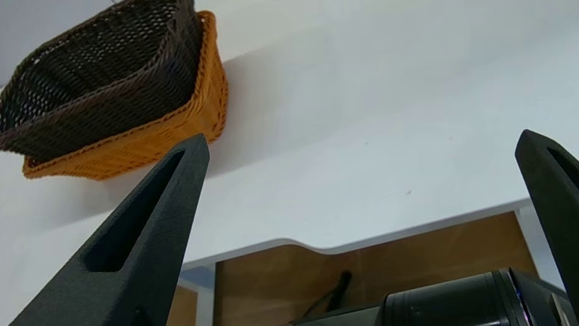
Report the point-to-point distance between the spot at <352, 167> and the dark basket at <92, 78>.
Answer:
My estimate is 480 mm.
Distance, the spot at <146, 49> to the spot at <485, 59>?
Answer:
My estimate is 483 mm.
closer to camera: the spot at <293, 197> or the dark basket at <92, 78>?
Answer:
the spot at <293, 197>
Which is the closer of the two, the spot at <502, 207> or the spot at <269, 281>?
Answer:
The spot at <502, 207>, it seems.
